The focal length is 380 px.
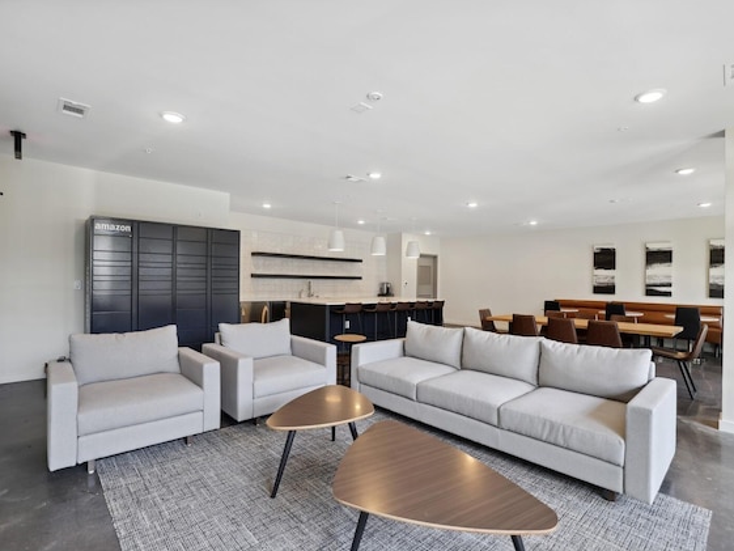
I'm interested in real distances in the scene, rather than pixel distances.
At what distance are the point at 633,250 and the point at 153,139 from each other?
9.06 metres

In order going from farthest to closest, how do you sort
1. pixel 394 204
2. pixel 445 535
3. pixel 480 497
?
pixel 394 204 → pixel 445 535 → pixel 480 497

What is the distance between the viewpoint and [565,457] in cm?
233

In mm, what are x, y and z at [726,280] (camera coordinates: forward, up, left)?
(3169, -46, -3190)

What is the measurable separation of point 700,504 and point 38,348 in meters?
6.58

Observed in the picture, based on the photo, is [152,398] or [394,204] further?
[394,204]

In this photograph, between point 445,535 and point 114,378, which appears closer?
point 445,535

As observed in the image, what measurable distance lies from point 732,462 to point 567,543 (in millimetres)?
1849

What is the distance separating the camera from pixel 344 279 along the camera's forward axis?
32.1 ft

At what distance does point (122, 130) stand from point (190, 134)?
59 centimetres

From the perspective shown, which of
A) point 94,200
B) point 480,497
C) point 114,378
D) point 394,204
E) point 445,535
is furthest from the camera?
point 394,204

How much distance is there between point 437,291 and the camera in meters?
11.6

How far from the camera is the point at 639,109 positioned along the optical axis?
9.47 ft

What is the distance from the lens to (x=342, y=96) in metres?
2.86

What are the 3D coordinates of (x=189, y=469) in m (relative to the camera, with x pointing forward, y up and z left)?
(2.67, -1.33, 1.22)

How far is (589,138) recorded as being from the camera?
11.4 feet

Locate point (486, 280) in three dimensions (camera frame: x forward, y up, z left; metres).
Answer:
(10.47, -0.15, -3.38)

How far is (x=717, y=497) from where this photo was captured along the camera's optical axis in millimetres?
2204

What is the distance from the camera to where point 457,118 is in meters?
3.18

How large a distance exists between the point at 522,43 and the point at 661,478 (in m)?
2.73

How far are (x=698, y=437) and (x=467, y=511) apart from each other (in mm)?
2934

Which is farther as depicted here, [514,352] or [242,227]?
[242,227]

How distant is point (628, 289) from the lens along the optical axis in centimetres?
807
